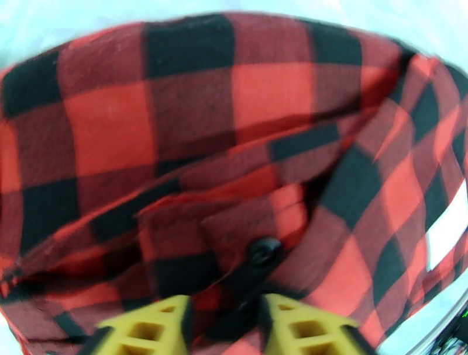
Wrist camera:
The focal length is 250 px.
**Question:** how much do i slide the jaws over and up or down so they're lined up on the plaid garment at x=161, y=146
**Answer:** 1 in left and 2 in up

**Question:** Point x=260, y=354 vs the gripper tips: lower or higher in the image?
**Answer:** Lower

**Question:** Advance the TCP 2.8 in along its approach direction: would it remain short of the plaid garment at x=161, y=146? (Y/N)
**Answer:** N

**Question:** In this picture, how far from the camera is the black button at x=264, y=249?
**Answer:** 4 in

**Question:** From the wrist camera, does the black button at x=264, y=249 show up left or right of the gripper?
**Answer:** Right

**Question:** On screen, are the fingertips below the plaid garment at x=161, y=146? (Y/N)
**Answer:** Y

